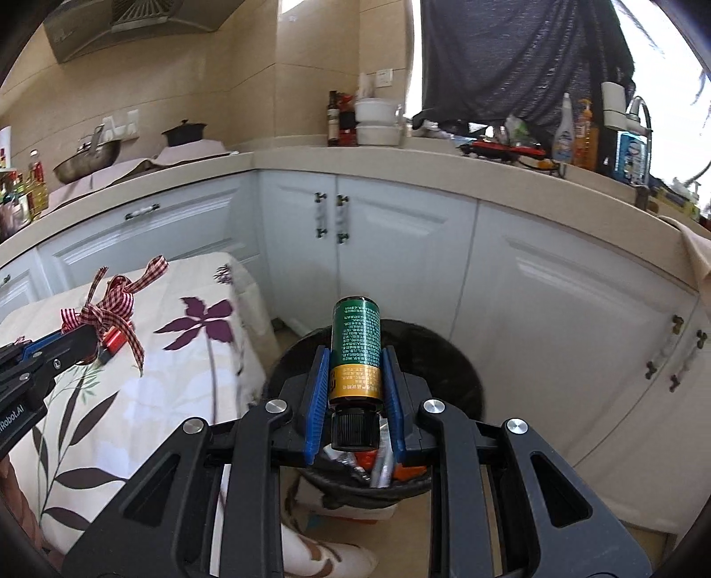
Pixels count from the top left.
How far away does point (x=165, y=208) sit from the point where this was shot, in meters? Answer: Roughly 0.660 meters.
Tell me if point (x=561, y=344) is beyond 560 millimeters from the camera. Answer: No.
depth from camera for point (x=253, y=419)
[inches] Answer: I'd say 2.7 inches.
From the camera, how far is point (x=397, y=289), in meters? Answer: Somewhere near 0.608 meters.
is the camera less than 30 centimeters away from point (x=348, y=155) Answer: No.
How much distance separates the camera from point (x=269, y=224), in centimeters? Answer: Estimated at 91.4 centimeters.
